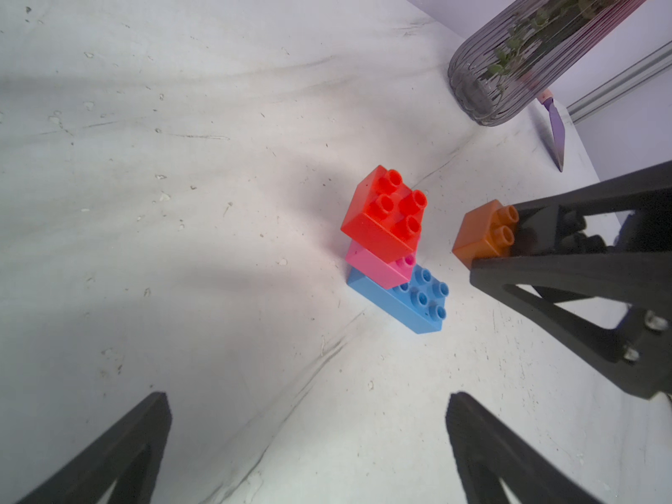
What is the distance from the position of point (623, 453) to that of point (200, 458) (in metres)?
0.392

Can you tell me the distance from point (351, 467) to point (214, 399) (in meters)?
0.078

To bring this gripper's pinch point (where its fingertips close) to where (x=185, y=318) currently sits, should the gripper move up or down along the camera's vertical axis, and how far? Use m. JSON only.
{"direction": "up", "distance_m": 0.021}

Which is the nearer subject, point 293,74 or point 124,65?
point 124,65

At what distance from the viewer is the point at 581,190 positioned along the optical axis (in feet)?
0.485

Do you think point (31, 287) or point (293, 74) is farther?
point (293, 74)

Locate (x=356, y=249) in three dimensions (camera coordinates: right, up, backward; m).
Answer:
(0.010, 0.001, -0.154)

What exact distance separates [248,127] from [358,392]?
0.539ft

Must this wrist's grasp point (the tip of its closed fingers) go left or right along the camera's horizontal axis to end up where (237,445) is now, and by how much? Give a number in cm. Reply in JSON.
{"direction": "left", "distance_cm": 3.5}

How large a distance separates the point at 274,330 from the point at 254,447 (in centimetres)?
4.8

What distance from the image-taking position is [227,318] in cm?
13.4

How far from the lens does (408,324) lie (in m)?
0.190

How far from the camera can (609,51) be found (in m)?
0.558

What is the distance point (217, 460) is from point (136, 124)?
0.156 m

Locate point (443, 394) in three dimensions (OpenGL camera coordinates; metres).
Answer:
(0.070, -0.088, -0.196)

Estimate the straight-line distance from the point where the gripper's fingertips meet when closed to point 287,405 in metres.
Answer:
0.050

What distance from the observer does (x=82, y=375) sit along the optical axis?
0.099m

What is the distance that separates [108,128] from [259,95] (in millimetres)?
94

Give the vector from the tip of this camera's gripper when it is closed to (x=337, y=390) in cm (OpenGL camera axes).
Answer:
(0.8, -2.1, -5.9)

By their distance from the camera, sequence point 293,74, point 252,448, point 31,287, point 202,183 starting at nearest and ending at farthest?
point 31,287
point 252,448
point 202,183
point 293,74

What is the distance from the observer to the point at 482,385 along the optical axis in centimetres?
21.9

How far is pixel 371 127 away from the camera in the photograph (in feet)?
0.807

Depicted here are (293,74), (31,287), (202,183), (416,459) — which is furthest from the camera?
(293,74)

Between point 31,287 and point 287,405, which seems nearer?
point 31,287

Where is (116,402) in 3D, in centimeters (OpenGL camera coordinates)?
(-8.5, -5.5, -10.3)

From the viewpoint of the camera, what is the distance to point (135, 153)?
133mm

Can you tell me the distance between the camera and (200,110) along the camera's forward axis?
0.527 ft
